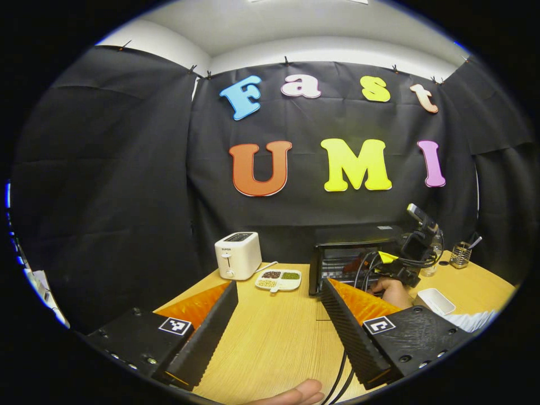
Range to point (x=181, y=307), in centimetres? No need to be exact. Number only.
9

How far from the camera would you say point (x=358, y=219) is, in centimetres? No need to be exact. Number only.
74

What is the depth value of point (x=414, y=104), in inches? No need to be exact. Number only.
25

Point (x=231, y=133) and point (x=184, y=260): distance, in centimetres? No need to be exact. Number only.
73

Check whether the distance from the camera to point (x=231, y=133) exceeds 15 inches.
Yes.

